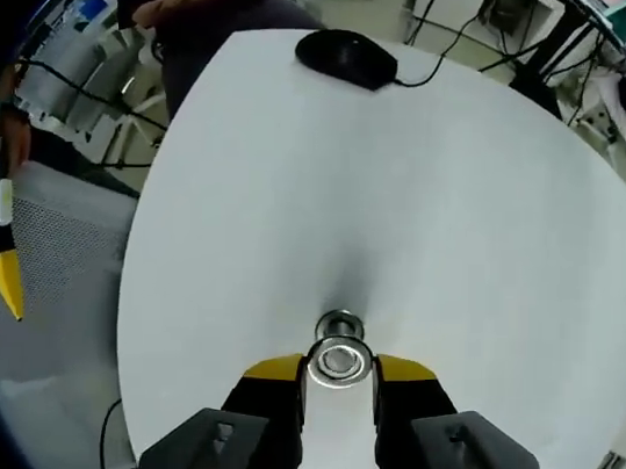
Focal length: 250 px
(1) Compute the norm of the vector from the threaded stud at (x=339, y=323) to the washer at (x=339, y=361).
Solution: 2.0 inches
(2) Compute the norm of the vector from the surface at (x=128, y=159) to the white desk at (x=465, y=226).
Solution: 70.8 inches
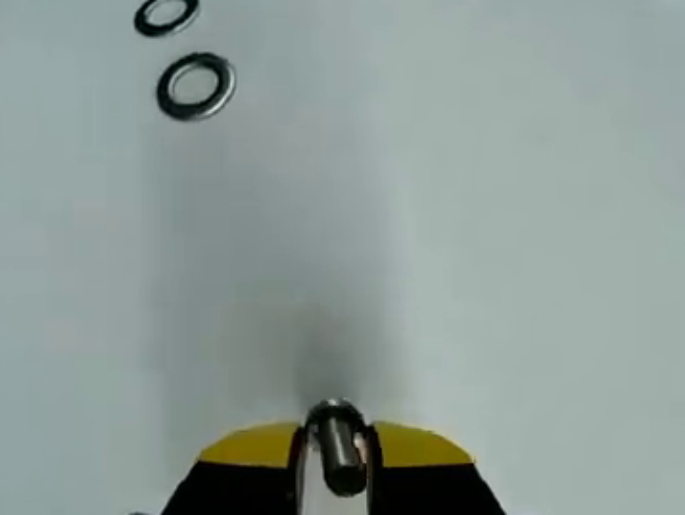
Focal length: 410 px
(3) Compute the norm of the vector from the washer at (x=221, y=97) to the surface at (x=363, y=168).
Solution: 2.7 inches
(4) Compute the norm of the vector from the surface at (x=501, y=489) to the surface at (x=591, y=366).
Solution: 2.6 inches
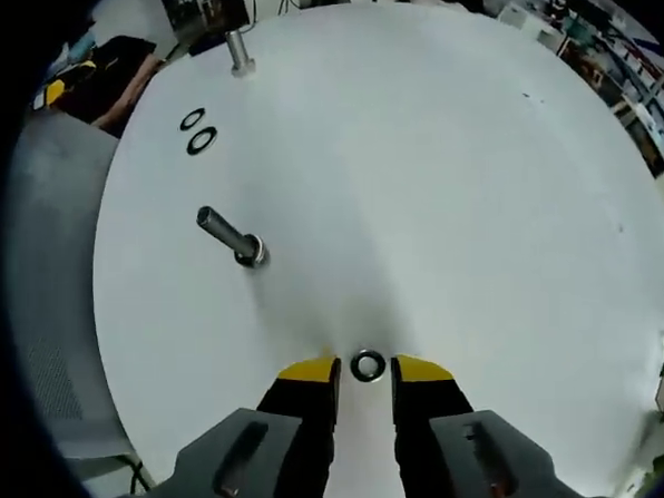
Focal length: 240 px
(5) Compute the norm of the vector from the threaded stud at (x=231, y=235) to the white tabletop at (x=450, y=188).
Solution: 6.0 inches
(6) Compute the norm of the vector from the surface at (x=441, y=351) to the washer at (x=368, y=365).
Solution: 1.9 inches
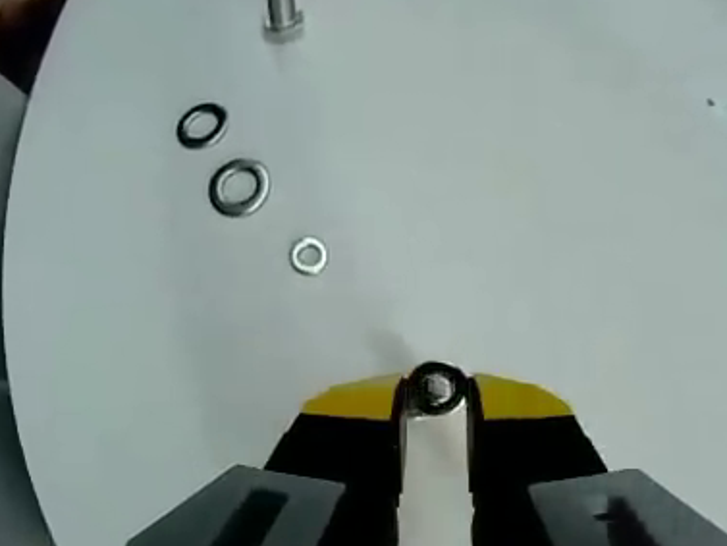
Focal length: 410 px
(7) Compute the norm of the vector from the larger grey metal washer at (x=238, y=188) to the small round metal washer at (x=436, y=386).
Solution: 6.3 inches
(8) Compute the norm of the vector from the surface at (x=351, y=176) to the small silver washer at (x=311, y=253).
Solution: 2.0 inches
